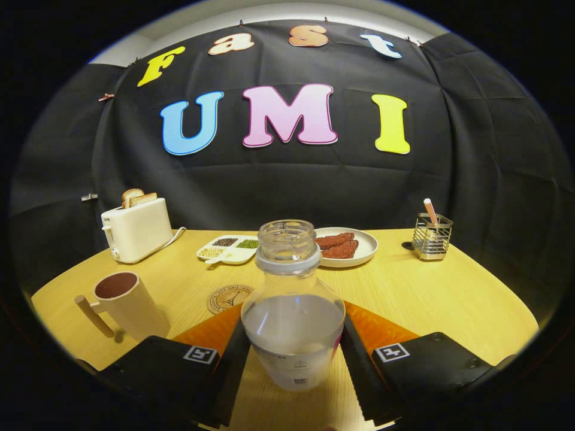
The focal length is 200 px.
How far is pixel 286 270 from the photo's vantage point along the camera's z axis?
0.284 feet

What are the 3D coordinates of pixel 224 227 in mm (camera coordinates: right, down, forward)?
(-246, 50, 736)

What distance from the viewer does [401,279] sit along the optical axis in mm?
290

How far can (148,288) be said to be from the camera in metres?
0.291

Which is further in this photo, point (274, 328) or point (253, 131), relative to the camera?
point (253, 131)

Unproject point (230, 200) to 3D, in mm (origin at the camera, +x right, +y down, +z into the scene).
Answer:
(-211, -64, 710)

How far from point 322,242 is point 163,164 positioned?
73.5cm

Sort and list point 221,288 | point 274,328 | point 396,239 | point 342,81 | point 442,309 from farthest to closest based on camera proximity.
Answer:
point 342,81 > point 396,239 > point 221,288 > point 442,309 > point 274,328

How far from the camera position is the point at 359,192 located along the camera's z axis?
26.29 inches

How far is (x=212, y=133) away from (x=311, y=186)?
44.6cm

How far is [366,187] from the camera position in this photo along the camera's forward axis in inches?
26.04

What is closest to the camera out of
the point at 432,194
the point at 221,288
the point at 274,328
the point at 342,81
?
the point at 274,328

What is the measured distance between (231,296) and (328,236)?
0.319 m

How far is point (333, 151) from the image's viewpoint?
64.1 cm

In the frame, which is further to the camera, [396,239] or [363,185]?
[363,185]

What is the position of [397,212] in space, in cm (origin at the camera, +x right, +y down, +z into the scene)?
(42.2, -1.8, 67.3)

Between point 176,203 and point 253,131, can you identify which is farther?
point 176,203

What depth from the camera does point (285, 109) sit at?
61.6 cm

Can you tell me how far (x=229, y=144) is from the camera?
0.661 metres

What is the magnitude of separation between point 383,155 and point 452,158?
1.219 feet

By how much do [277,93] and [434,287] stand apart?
31.93 inches

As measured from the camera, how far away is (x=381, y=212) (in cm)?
67.9

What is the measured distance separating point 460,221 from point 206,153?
1075mm
